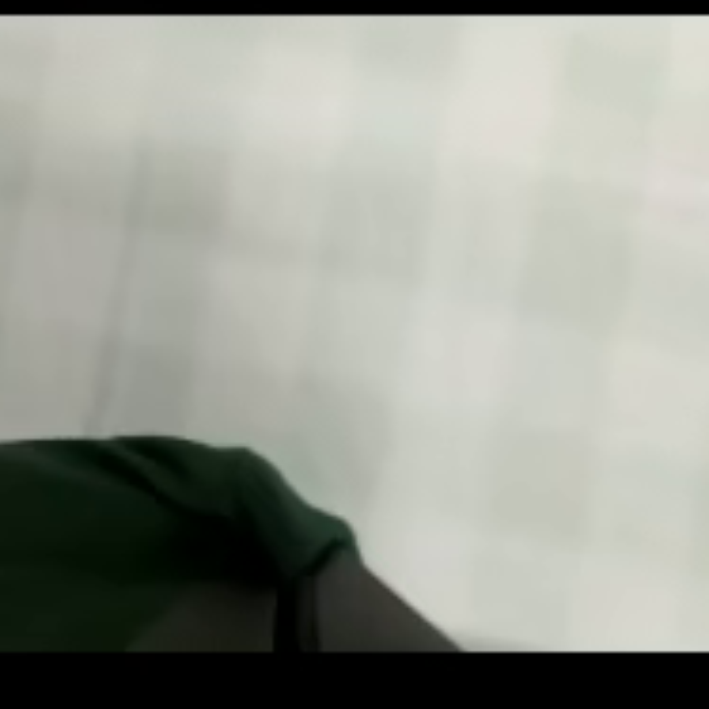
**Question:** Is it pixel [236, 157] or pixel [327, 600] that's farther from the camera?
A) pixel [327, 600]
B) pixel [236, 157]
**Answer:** B

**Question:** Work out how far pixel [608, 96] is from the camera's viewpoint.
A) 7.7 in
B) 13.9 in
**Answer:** B

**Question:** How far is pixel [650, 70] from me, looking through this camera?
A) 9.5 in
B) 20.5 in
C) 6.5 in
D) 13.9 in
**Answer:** D

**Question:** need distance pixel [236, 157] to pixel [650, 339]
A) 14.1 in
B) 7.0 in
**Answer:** B

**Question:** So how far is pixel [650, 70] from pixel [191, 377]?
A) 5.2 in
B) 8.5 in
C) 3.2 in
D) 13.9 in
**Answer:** B

